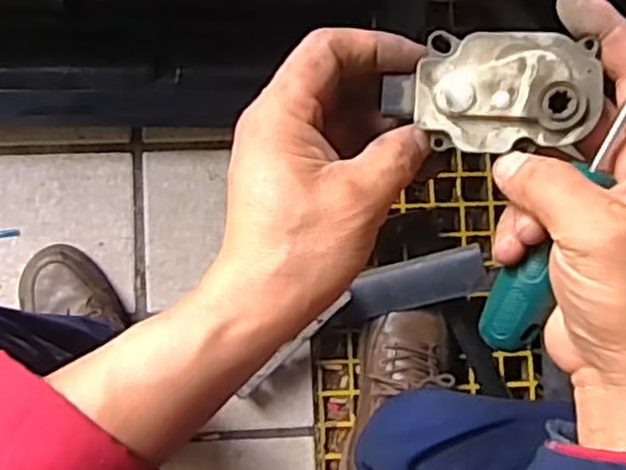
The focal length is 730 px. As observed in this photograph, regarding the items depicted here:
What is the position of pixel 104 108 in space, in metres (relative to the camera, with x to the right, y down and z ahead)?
(-0.247, -0.150, 0.857)

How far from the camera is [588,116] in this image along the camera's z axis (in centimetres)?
33.1

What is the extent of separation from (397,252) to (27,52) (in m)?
0.51

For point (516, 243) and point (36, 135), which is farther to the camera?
point (36, 135)

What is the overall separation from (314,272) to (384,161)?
59mm

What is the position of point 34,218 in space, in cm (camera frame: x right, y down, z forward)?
(-34.4, -2.1, 89.0)

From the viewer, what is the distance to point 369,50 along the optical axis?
13.23 inches

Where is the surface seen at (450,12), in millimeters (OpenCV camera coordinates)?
(176, -286, 959)

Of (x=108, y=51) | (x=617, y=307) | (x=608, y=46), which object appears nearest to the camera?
(x=617, y=307)

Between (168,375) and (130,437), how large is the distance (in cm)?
3.2

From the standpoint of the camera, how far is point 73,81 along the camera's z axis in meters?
0.89

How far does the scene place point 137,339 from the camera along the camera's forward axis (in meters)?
0.32

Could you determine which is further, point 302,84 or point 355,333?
point 355,333

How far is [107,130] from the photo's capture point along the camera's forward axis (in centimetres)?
91.4

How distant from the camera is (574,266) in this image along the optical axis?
304 mm

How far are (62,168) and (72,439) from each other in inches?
25.91

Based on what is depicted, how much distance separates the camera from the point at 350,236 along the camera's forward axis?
0.31 m

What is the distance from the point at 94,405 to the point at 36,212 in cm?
63.9

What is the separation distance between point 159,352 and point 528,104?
0.639 feet

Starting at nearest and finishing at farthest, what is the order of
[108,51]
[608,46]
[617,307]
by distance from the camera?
1. [617,307]
2. [608,46]
3. [108,51]

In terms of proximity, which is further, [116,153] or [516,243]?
[116,153]

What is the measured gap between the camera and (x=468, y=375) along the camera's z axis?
0.92m

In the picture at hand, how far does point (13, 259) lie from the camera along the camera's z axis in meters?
0.88
